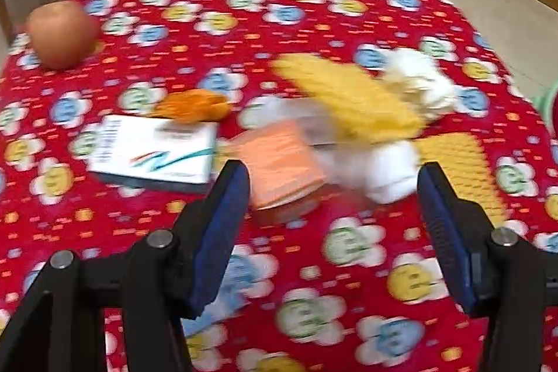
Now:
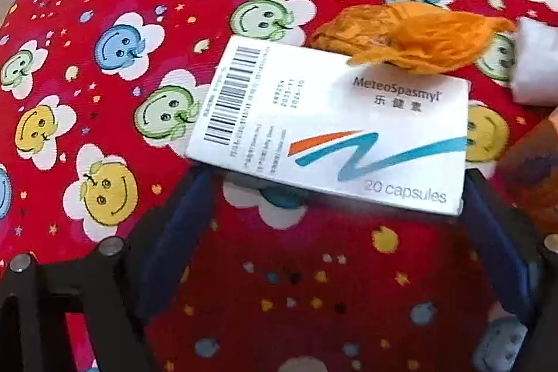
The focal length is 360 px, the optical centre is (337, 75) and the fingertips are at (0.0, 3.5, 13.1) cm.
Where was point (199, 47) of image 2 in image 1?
[103, 113]
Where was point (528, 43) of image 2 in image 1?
[266, 108]
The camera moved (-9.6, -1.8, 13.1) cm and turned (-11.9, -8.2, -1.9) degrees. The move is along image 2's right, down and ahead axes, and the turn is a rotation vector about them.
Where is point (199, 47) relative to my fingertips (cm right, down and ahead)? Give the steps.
Same point in image 1: (103, 113)
Lens distortion: too large to triangulate
Depth by eye ≈ 15.2 cm
Right of the camera ≈ -6.2 cm
Down from the camera ≈ -1.3 cm
From the fingertips = (right, down, depth) - fingertips = (-6.2, -1.3, 15.2) - (0.0, 3.5, 13.1) = (-6.2, -4.8, 2.1) cm
Between the fingers? no
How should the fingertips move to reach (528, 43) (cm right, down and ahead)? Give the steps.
Same point in image 1: (266, 108)
Lens distortion: too large to triangulate
Depth by eye ≈ 13.6 cm
Right of the camera ≈ 8.0 cm
Down from the camera ≈ -1.4 cm
From the fingertips = (right, down, depth) - fingertips = (8.0, -1.4, 13.6) - (0.0, 3.5, 13.1) = (8.0, -4.9, 0.5) cm
Between the fingers? no
